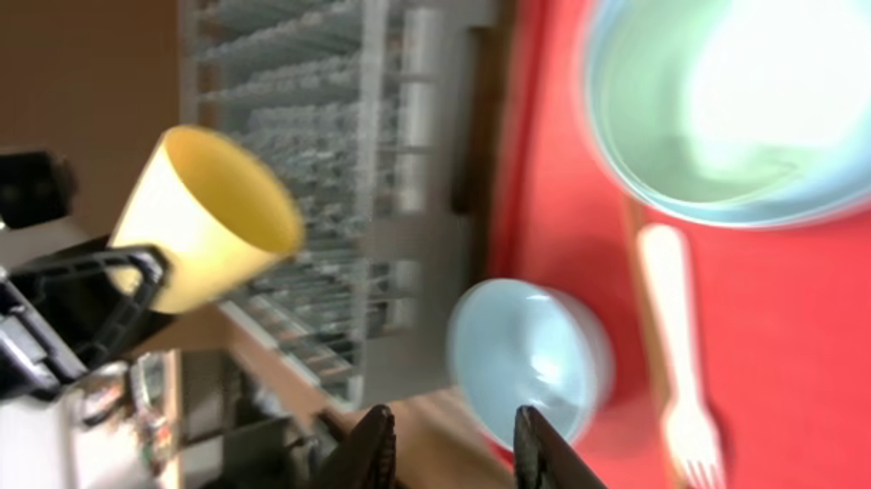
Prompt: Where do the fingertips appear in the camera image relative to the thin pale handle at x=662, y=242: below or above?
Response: In the camera image, the fingertips are below the thin pale handle at x=662, y=242.

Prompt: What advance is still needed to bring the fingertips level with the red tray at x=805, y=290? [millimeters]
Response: Looks like 129mm.

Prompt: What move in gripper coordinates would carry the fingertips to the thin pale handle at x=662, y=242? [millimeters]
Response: Move 122mm to the right, 34mm down and 179mm forward.

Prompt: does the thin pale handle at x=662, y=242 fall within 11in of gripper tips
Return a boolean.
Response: true

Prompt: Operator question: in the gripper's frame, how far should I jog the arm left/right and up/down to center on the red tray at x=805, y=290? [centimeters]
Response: The sideways and vertical offset from the gripper's axis to the red tray at x=805, y=290 is 17.3cm to the right and 3.9cm down.

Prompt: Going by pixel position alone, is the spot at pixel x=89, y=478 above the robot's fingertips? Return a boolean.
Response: False.

